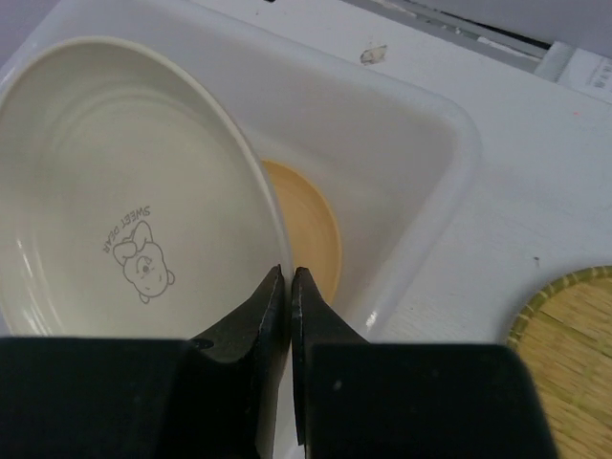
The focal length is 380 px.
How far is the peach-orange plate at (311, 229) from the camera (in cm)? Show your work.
True size ≈ 12.9 cm
Edges: (292, 169), (333, 298)
Size in pixels = √((333 - 292)² + (298 - 169)²) = 135 px
Depth = focal length × true size / size in pixels = 380 × 12.9 / 135 = 36.3 cm
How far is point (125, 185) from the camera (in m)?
0.183
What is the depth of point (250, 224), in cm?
15.6
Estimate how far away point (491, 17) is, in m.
0.397
